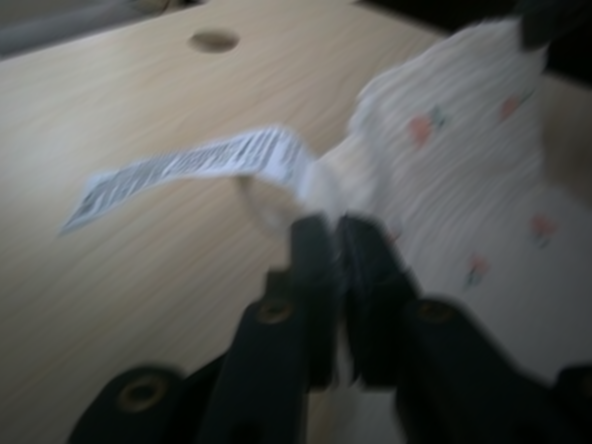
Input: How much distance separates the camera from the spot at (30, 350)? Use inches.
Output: 7.2 inches
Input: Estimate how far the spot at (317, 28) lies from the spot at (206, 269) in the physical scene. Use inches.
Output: 14.6 inches
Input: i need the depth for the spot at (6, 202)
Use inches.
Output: 9.4 inches
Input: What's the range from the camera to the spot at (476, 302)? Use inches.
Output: 9.0 inches
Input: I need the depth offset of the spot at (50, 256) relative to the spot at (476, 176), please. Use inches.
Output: -1.9 inches
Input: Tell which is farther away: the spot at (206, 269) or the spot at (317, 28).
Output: The spot at (317, 28)
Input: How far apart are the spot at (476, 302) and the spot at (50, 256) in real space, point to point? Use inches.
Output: 9.4 inches
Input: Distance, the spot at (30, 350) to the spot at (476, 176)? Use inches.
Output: 10.6 inches
